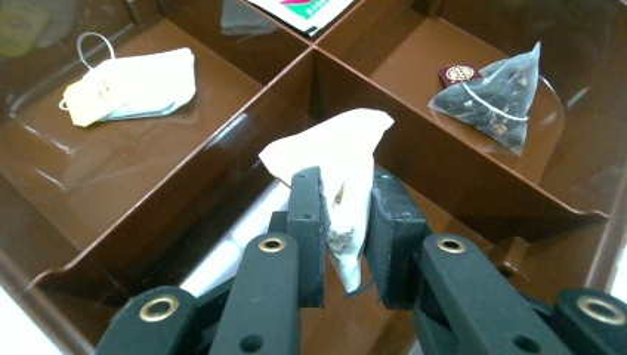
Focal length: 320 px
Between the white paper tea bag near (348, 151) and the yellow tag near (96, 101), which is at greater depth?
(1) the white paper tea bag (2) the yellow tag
2

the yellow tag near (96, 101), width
0.02 m

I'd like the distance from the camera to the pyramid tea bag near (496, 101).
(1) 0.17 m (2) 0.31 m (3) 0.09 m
1

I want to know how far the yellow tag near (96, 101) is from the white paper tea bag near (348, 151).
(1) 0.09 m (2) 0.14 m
2

